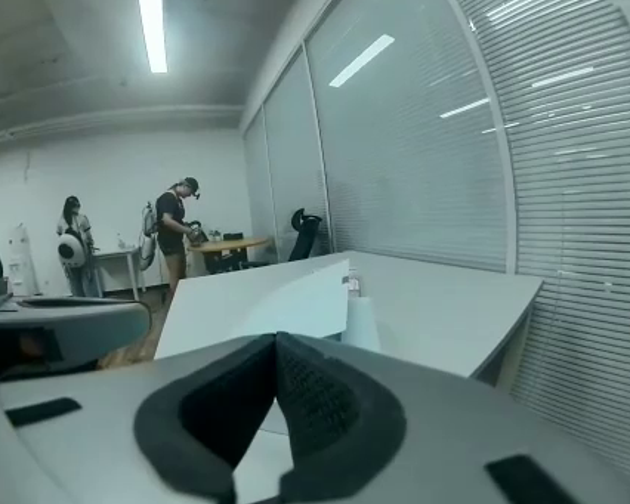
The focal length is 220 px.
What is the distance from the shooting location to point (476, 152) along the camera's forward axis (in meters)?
0.686

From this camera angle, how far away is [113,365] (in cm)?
119.9

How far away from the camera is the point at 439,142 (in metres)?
0.795

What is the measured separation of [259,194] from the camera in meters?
2.839

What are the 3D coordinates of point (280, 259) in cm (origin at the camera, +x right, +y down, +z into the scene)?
(-39.1, 8.8, 252.6)

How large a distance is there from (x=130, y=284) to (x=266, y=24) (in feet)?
13.172

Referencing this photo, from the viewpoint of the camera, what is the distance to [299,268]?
1.068 m

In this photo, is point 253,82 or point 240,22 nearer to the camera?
point 240,22

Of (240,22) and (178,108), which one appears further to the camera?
(178,108)

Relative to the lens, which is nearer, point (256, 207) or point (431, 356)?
point (431, 356)

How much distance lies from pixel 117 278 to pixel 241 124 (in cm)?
312.8

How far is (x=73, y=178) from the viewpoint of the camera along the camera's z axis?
2064 millimetres

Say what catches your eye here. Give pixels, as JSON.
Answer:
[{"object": "folder", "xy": [306, 302]}]

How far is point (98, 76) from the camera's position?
4.816 ft

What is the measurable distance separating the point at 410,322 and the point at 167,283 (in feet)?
11.503

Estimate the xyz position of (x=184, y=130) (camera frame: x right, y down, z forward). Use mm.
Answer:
(-2014, -1895, 2806)

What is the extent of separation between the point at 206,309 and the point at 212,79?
3503 millimetres

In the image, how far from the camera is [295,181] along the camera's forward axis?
6.252ft
